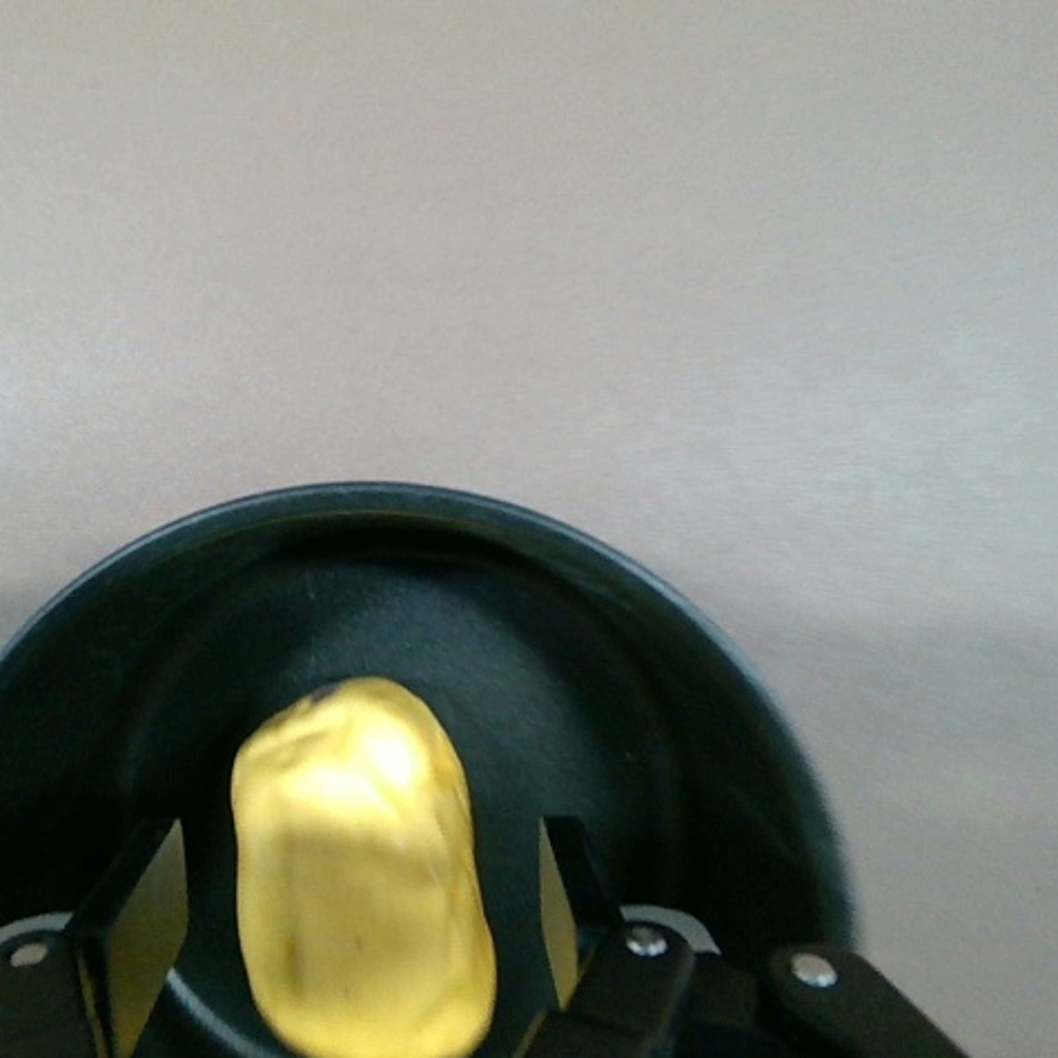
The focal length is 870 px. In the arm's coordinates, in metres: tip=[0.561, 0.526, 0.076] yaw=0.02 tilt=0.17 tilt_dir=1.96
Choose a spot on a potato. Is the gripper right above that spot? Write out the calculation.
Potato: pixel (361, 827)
Going straight down, the gripper lands at: (373, 816)
Offset right in the image ≈ -0.003 m
Offset up in the image ≈ -0.003 m
Image right, in the arm's axes = (cos(yaw), sin(yaw)) = (cos(0.02), sin(0.02)) = (1.000, 0.020)
Image up, in the arm's axes = (-sin(yaw), cos(yaw)) = (-0.020, 1.000)
Move = offset right * image right + offset up * image up = -0.003 * (1.000, 0.020) + (-0.003) * (-0.020, 1.000) = (-0.003, -0.003) m
New position = tip + move = (0.561, 0.526) + (-0.003, -0.003) = (0.558, 0.523) m
Distance to move = sqrt((-0.003)^2 + (-0.003)^2) = 0.004 m
Lined up (within 0.02 m)? 0.004 < 0.02, so yes
